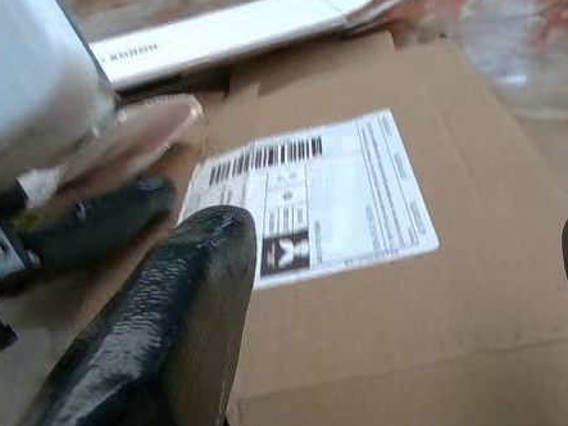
The white shipping label seen at (305, 199) — depth? A rough figure will do.
Close to 190 mm.
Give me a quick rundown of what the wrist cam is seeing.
A brown cardboard box with a white printed label fills most of the view, with dark gripper fingers coming in from the left. Behind it there's a white item with dark lettering, and a blurry reddish patterned area at the top right. The image is fairly blurry overall.
What's the camera depth reading for the spot at (83, 217)? A rough figure will do.
I'd say 180 mm.
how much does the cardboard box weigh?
Can't tell its weight from a photo.
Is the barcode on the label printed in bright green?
No, it's black.
